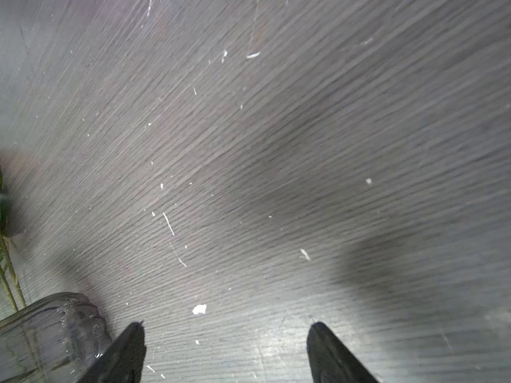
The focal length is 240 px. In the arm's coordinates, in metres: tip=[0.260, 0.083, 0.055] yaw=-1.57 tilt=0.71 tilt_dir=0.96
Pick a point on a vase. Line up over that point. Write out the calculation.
Vase: pixel (17, 367)
Where the gripper would land: (274, 289)
Offset right in the image: about -0.164 m
Offset up in the image: about -0.069 m
Image right, in the arm's axes = (cos(yaw), sin(yaw)) = (cos(-1.57), sin(-1.57)) = (0.001, -1.000)
Image up, in the arm's axes = (-sin(yaw), cos(yaw)) = (1.000, 0.001)
Move = offset right * image right + offset up * image up = -0.164 * (0.001, -1.000) + (-0.069) * (1.000, 0.001) = (-0.069, 0.164) m
New position = tip + move = (0.260, 0.083) + (-0.069, 0.164) = (0.191, 0.247) m
Distance to move = sqrt((-0.069)^2 + 0.164^2) = 0.178 m
Lined up to begin with (within 0.02 m)? 0.178 >= 0.02, so no
